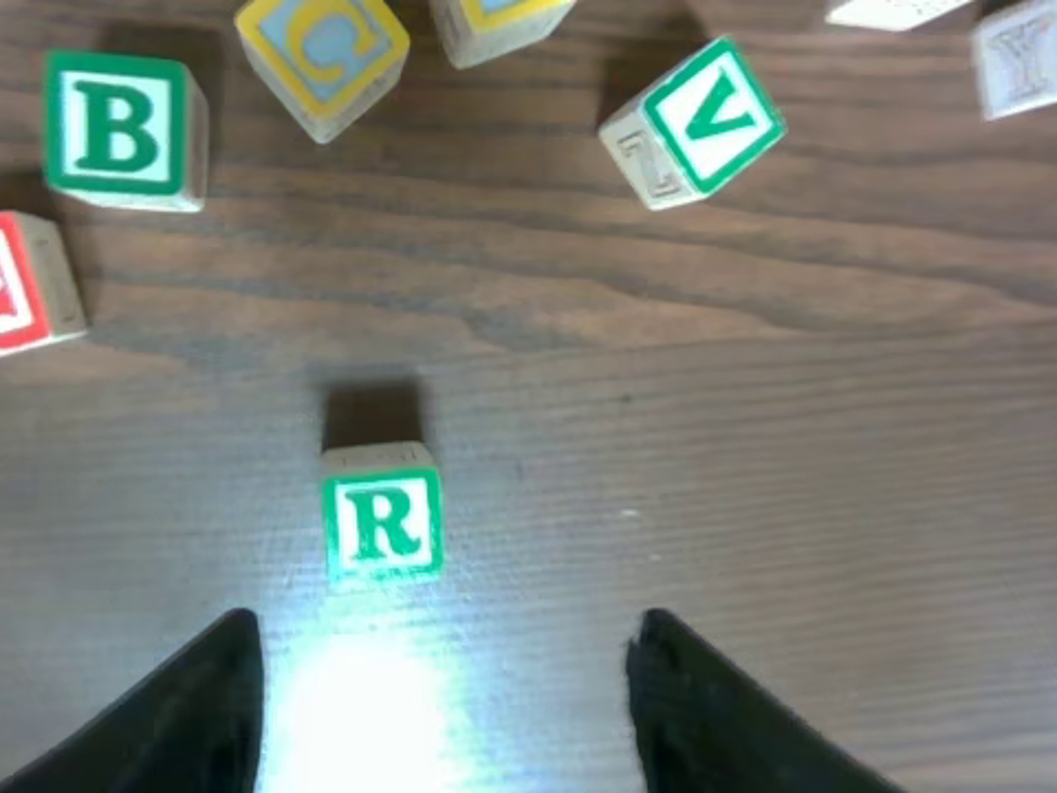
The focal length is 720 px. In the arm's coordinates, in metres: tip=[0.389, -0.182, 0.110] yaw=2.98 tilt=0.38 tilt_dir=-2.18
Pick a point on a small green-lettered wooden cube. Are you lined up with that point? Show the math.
Small green-lettered wooden cube: at (379, 476)
Going straight down, the gripper lands at: (377, 492)
Error right in the image ~ 0.001 m
Error up in the image ~ 0.003 m
Image right, in the arm's axes = (cos(yaw), sin(yaw)) = (cos(2.98), sin(2.98)) = (-0.987, 0.161)
Image up, in the arm's axes = (-sin(yaw), cos(yaw)) = (-0.161, -0.987)
Move = error right * image right + error up * image up = 0.001 * (-0.987, 0.161) + 0.003 * (-0.161, -0.987) = (-0.001, -0.003) m
Goal = tip + move = (0.389, -0.182) + (-0.001, -0.003) = (0.388, -0.185) m
Distance to move = sqrt((-0.001)**2 + (-0.003)**2) = 0.003 m
Lined up (within 0.02 m)? 0.003 < 0.02, so yes
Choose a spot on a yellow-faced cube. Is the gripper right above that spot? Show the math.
Yellow-faced cube: at (327, 45)
Going straight down, the gripper lands at: (377, 492)
Error right in the image ~ -0.011 m
Error up in the image ~ 0.106 m
Image right, in the arm's axes = (cos(yaw), sin(yaw)) = (cos(2.98), sin(2.98)) = (-0.987, 0.161)
Image up, in the arm's axes = (-sin(yaw), cos(yaw)) = (-0.161, -0.987)
Move = error right * image right + error up * image up = -0.011 * (-0.987, 0.161) + 0.106 * (-0.161, -0.987) = (-0.006, -0.106) m
Goal = tip + move = (0.389, -0.182) + (-0.006, -0.106) = (0.383, -0.288) m
Distance to move = sqrt((-0.006)**2 + (-0.106)**2) = 0.106 m
Lined up (within 0.02 m)? 0.106 >= 0.02, so no
